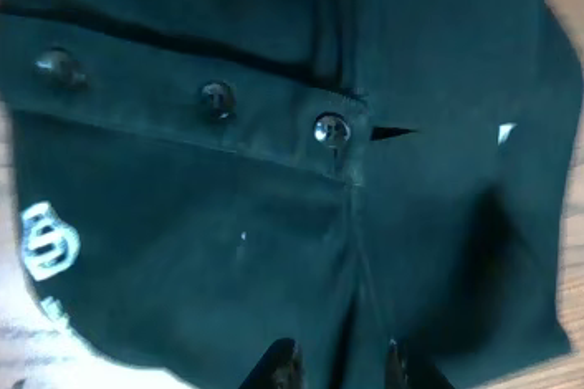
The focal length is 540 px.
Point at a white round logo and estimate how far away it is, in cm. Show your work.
Position in the image: (45, 244)
Edges: (31, 207), (61, 272)
Size in pixels = sqrt((61 - 31)^2 + (272 - 207)^2) = 72 px
Real size ≈ 2.8 cm
Distance = focal length * real size / size in pixels = 540 * 2.8 / 72 = 21.0 cm
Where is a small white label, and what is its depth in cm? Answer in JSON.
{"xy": [505, 133], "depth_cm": 25.6}
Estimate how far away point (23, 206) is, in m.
0.204
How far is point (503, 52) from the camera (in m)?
0.233
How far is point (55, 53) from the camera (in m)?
0.187
